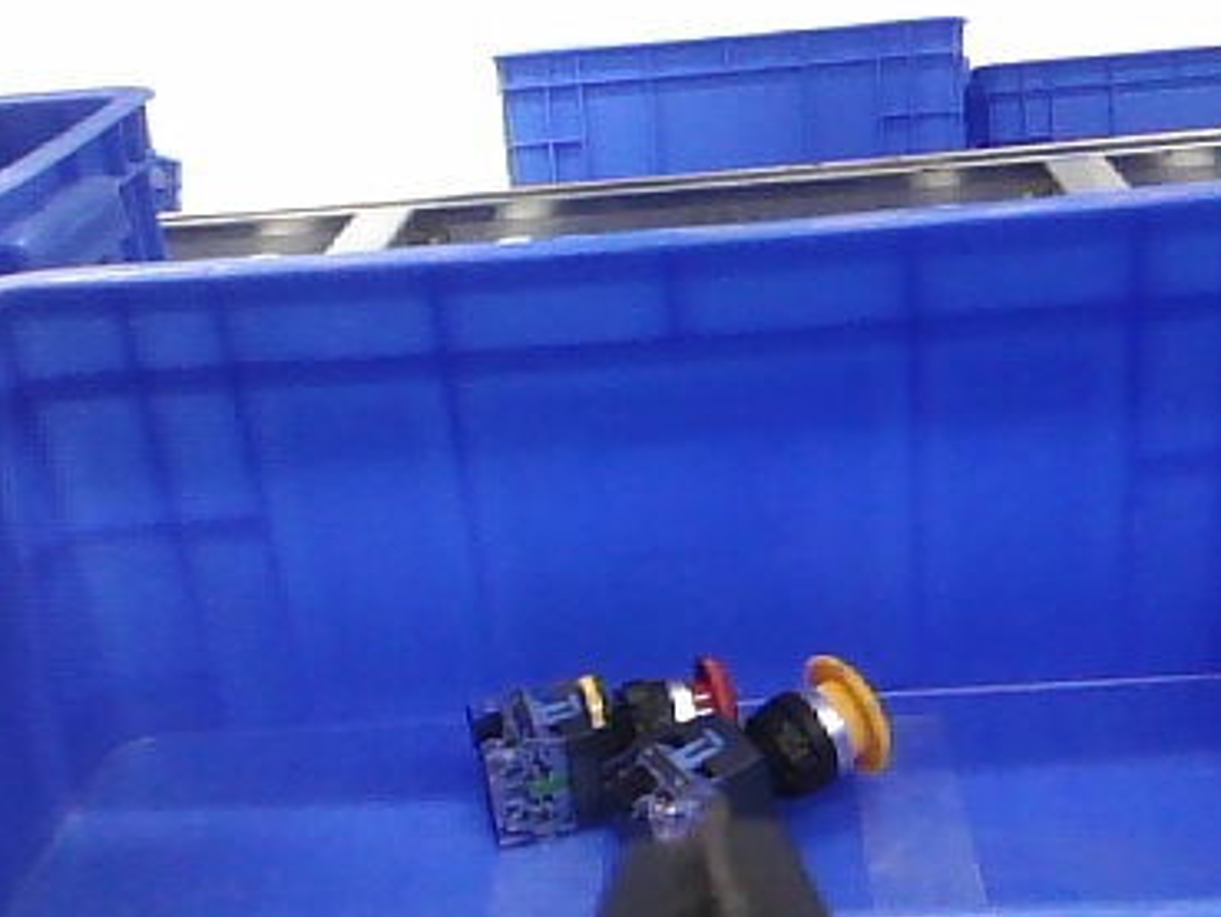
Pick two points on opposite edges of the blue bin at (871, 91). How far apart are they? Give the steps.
True span ~ 42.6 cm
Opposite edges: (509, 122), (964, 83)
Apparent span = sqrt((964 - 509)**2 + (122 - 83)**2) = 457 px
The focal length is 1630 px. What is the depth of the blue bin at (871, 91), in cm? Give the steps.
Depth = focal length * true span / apparent span = 1630 * 42.6 / 457 = 151.9 cm
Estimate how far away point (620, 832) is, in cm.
48.5
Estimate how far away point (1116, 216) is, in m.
0.467
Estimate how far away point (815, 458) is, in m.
0.499
